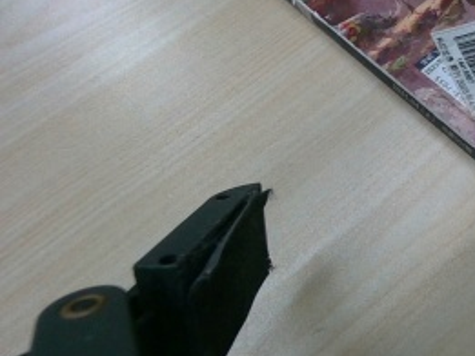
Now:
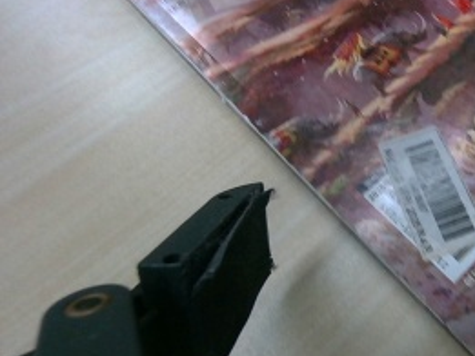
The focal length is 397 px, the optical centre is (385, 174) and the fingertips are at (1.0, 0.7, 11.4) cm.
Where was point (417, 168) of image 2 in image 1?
[464, 51]
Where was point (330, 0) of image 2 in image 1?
out of view
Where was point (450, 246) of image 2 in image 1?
out of view
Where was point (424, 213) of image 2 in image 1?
[471, 83]
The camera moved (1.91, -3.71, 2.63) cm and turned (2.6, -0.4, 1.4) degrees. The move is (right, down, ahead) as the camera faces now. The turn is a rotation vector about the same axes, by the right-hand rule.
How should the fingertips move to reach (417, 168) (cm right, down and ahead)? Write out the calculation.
Match in image 1: (464, 51)
Lens distortion: small
Without the rotation = (464, 51) rotated by (-2.6, 0.4, -1.4) degrees = (463, 68)
Disparity in y = 68 − 168 = -100 px
Pixels from centre = 68 − 174 = -106 px
Depth = (focal length × move down − pixels from centre × move ahead) ÷ disparity = (397 × (-3.71) − (-106) × 2.63) ÷ (-100) = (-1472.87 − (-278.78)) ÷ (-100) = -1194.09 ÷ (-100) = 11.9 cm
Right of the camera = (x − centre x) × depth ÷ focal length = (417 − 385) × 11.9 ÷ 397 = 1.0 cm
Down from the camera = (y − centre y) × depth ÷ focal length = (168 − 174) × 11.9 ÷ 397 = -0.2 cm
From the fingertips = (right, down, depth) − fingertips = (1.0, -0.2, 11.9) − (1.0, 0.7, 11.4) = (0.0, -0.9, 0.5) cm
Would closing now pinch that exact spot? maybe
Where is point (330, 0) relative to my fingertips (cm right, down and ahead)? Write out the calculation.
Match in image 1: out of view, so can't triangulate
Depth ≈ 15.9 cm
Right of the camera = (x − centre x) × depth ÷ focal length = (330 − 385) × 15.9 ÷ 397 = -2.2 cm
Down from the camera = (y − centre y) × depth ÷ focal length = (0 − 174) × 15.9 ÷ 397 = -7.0 cm
From the fingertips = (right, down, depth) − fingertips = (-2.2, -7.0, 15.9) − (1.0, 0.7, 11.4) = (-3.2, -7.7, 4.5) cm
Would closing now pinch that exact spot? no
